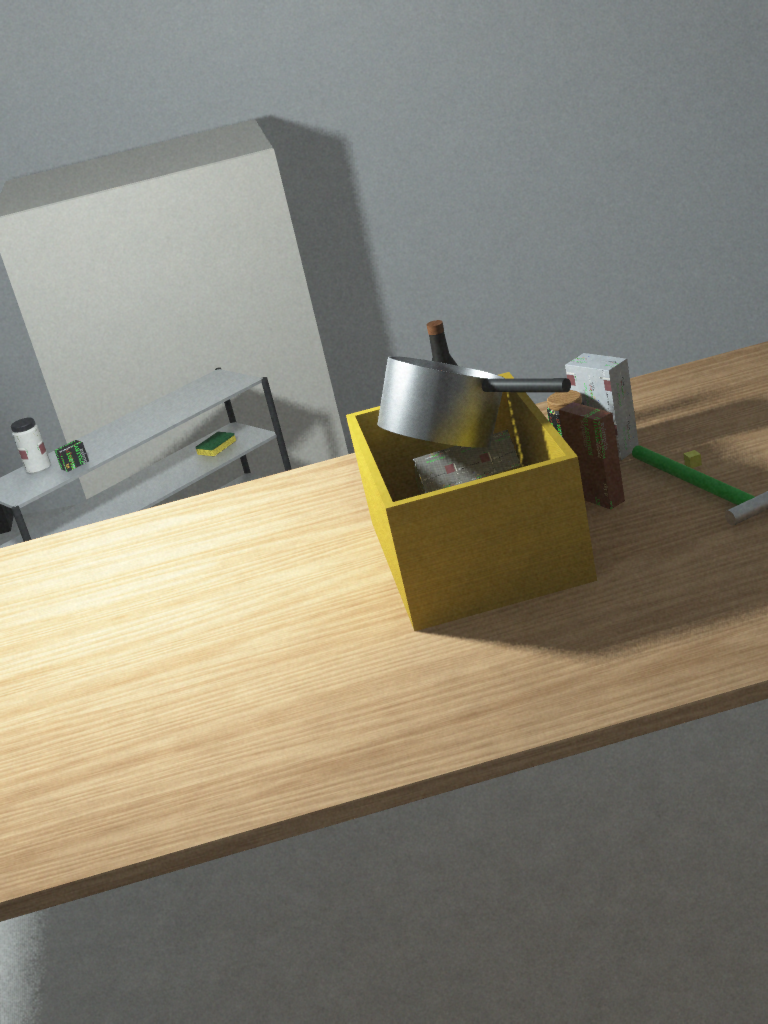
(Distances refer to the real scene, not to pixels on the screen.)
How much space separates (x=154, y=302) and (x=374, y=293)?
1131 mm

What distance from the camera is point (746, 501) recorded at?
214.0 centimetres

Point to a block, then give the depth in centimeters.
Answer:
(692, 459), 233.0 centimeters

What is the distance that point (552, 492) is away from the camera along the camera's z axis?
6.529 ft

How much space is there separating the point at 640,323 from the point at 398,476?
8.811 ft

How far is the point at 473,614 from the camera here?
205.6 centimetres

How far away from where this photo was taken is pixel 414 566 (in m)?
2.002

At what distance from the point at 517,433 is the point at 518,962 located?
1.098 metres

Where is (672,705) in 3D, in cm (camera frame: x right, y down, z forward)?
(38.5, 25.8, 175.2)

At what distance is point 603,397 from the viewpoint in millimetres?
2380

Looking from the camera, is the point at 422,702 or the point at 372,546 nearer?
the point at 422,702

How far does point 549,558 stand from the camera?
6.684 feet

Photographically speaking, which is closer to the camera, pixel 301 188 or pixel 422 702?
pixel 422 702

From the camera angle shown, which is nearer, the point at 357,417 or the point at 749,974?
the point at 357,417

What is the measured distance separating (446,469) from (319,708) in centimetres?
52.1

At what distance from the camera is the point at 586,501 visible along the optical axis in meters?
2.310

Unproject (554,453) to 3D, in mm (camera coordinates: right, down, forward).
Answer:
(268, -92, 2063)

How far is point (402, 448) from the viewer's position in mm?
2340
